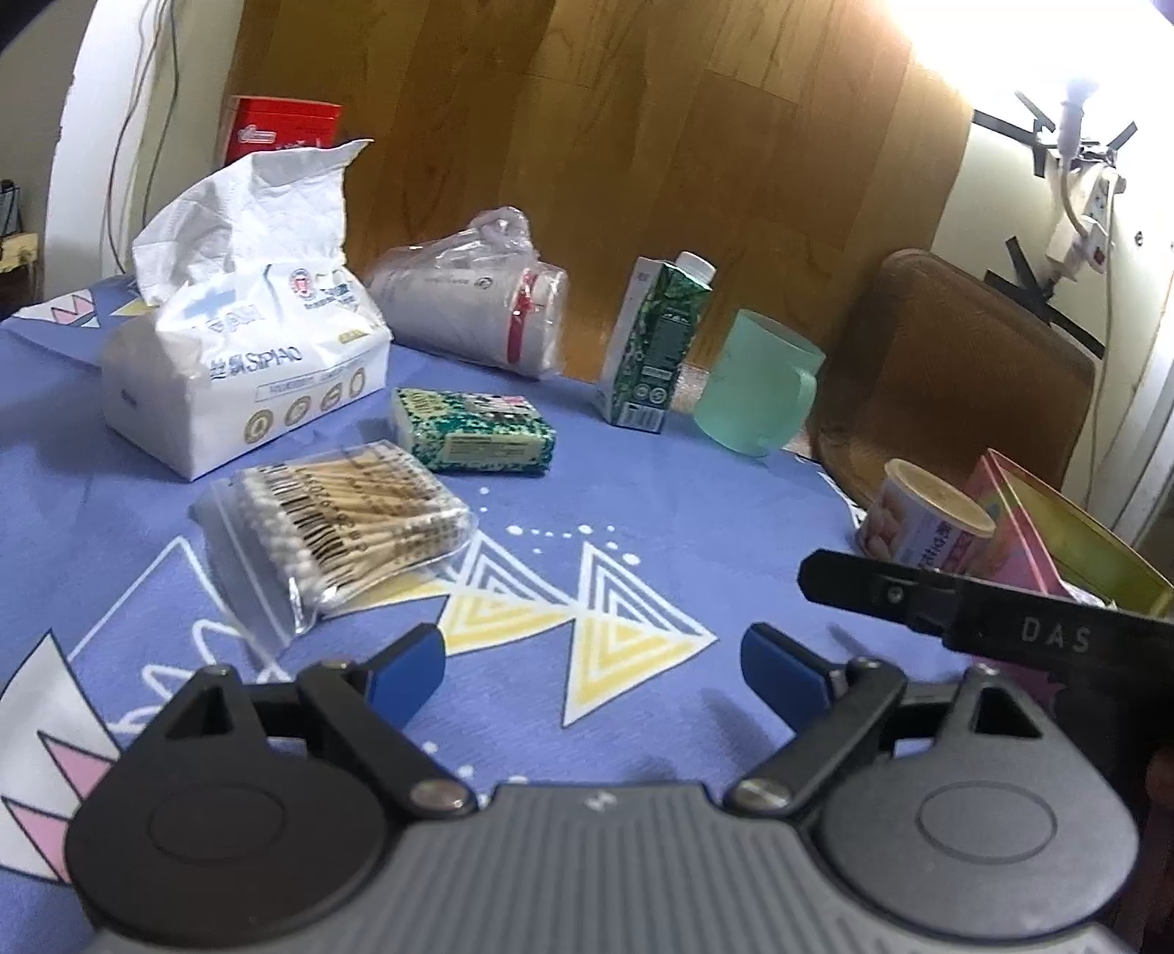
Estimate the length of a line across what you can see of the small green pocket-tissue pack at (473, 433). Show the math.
Real size ≈ 7.9 cm
Endpoints: (391, 427), (556, 440)
Size in the image = sqrt((556 - 391)^2 + (440 - 427)^2) = 166 px
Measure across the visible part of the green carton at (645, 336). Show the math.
Real size ≈ 5.4 cm
Endpoints: (614, 326), (687, 351)
Size in the image = sqrt((687 - 614)^2 + (351 - 326)^2) = 77 px
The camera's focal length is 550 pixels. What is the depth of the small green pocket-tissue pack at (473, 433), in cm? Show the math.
Distance from the camera = focal length * real size / size in the image = 550 * 7.9 / 166 = 26.2 cm
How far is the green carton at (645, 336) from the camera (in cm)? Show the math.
Distance from the camera = focal length * real size / size in the image = 550 * 5.4 / 77 = 38.6 cm
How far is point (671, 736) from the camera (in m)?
0.156
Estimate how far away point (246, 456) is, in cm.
20.7
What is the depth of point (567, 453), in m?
0.309
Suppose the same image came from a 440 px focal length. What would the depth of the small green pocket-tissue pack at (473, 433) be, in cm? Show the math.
Distance from the camera = focal length * real size / size in the image = 440 * 7.9 / 166 = 20.9 cm
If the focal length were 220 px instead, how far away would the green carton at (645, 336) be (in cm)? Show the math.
Distance from the camera = focal length * real size / size in the image = 220 * 5.4 / 77 = 15.4 cm
